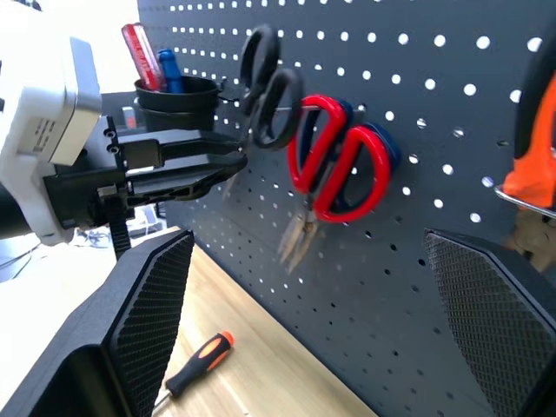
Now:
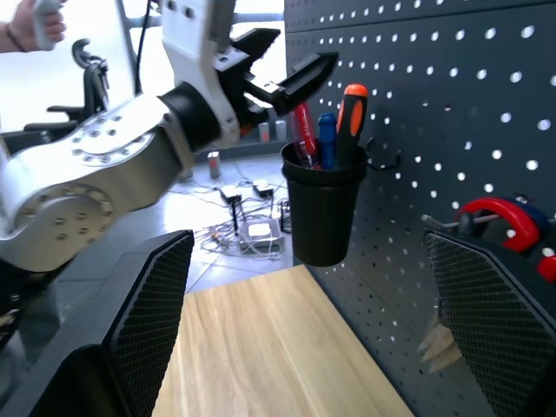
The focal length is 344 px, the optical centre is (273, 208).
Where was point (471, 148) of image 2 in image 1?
[300, 67]
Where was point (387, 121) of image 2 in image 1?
[236, 57]
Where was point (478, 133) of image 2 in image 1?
[304, 52]
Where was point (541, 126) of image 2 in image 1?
[343, 37]
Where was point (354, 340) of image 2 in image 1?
[230, 281]
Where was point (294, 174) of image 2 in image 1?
[148, 101]
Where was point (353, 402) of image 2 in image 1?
[231, 330]
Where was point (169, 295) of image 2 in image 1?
on the gripper
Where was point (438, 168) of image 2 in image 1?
hidden
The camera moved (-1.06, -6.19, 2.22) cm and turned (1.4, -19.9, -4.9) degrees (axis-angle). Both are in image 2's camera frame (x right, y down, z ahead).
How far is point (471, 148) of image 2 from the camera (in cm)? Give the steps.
In image 1: (300, 67)
Lens distortion: small
With the camera's turn undone = (300, 67) rotated by (-1.4, 19.9, 4.9) degrees = (441, 72)
Disparity in y = 72 − 148 = -76 px
Pixels from centre = 72 − 208 = -136 px
Depth = (focal length × move down − pixels from centre × move ahead) ÷ disparity = (344 × (-6.19) − (-136) × 2.22) ÷ (-76) = (-2129.36 − (-301.92)) ÷ (-76) = -1827.44 ÷ (-76) = 24.0 cm
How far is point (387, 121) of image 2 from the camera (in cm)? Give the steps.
In image 1: (236, 57)
Lens distortion: small
With the camera's turn undone = (236, 57) rotated by (-1.4, 19.9, 4.9) degrees = (370, 65)
Disparity in y = 65 − 121 = -56 px
Pixels from centre = 65 − 208 = -143 px
Depth = (focal length × move down − pixels from centre × move ahead) ÷ disparity = (344 × (-6.19) − (-143) × 2.22) ÷ (-56) = (-2129.36 − (-317.46)) ÷ (-56) = -1811.9 ÷ (-56) = 32.4 cm
